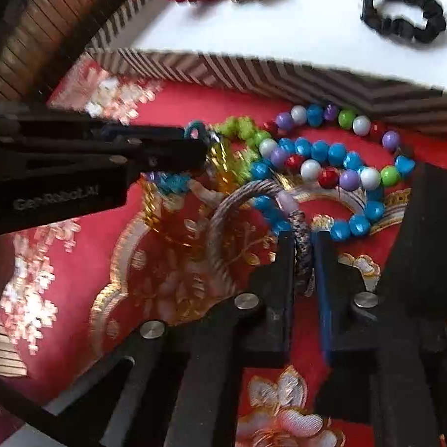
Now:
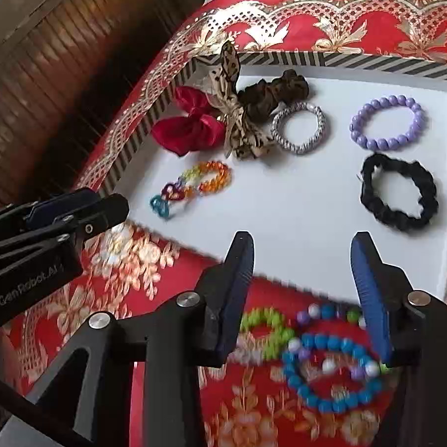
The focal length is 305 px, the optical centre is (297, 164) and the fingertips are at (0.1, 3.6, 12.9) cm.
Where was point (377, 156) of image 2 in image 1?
out of view
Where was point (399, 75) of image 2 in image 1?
out of view
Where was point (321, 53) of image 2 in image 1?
out of view
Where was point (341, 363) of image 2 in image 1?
[327, 168]
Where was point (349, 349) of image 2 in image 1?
[339, 155]
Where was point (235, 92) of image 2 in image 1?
out of view
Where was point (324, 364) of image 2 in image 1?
[304, 165]
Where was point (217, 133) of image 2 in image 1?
out of view
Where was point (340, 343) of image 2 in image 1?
[327, 148]
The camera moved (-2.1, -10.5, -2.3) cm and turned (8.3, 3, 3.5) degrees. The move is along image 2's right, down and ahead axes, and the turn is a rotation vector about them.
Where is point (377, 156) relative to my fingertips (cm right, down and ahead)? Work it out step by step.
Same point in image 1: out of view, so can't triangulate
Estimated depth ≈ 24.2 cm
Right of the camera ≈ 6.5 cm
Down from the camera ≈ -0.6 cm
Offset = (right, down, depth) − fingertips = (6.5, -0.6, 24.2) − (0.1, 3.6, 12.9) = (6.4, -4.2, 11.3) cm
Between the fingers? no
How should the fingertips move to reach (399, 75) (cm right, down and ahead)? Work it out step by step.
Same point in image 1: out of view, so can't triangulate
Estimated depth ≈ 28.8 cm
Right of the camera ≈ 10.4 cm
Down from the camera ≈ -9.1 cm
Offset = (right, down, depth) − fingertips = (10.4, -9.1, 28.8) − (0.1, 3.6, 12.9) = (10.3, -12.7, 15.9) cm
Between the fingers? no
